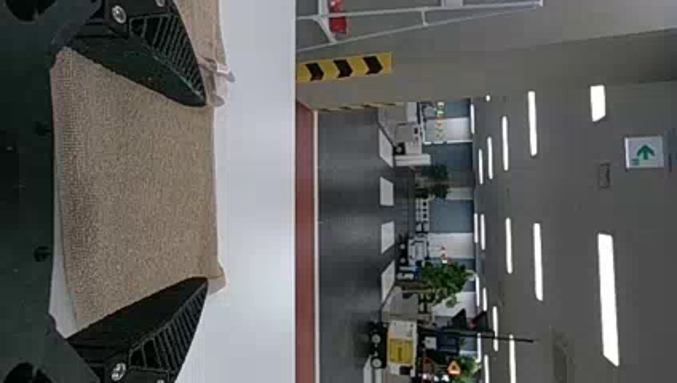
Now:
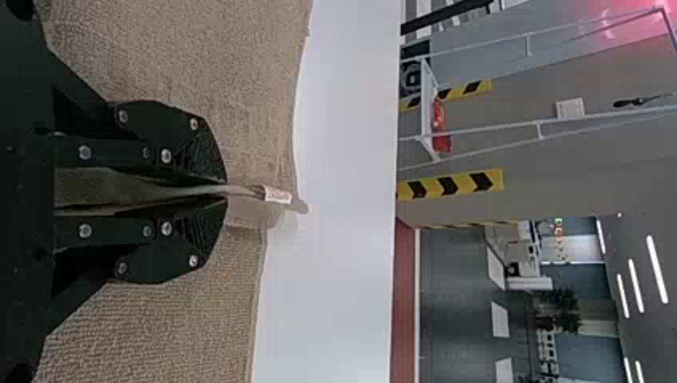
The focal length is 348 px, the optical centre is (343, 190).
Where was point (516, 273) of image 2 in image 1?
[402, 152]
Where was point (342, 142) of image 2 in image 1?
[253, 27]
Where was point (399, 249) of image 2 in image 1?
[299, 131]
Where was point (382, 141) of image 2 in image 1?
[283, 25]
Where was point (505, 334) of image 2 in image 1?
[390, 203]
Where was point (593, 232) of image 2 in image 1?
[467, 115]
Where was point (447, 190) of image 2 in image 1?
[343, 73]
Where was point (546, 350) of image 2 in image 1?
[421, 214]
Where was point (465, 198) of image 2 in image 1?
[358, 81]
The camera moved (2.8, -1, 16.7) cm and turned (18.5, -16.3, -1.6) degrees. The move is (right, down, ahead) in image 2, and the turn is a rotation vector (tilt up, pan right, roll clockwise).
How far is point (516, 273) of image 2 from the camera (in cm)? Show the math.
Same point in image 1: (402, 152)
Lens distortion: small
Without the rotation = (402, 152) rotated by (-18.5, 16.3, 1.6) degrees = (515, 272)
Disparity in x = 515 - 516 = -1 px, too small to triangulate
Depth ≈ 796.5 cm
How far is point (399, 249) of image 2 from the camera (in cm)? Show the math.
Same point in image 1: (299, 131)
Lens distortion: small
Without the rotation = (299, 131) rotated by (-18.5, 16.3, 1.6) degrees = (400, 245)
Disparity in y = 245 - 249 = -4 px, too small to triangulate
Depth ≈ 271.8 cm
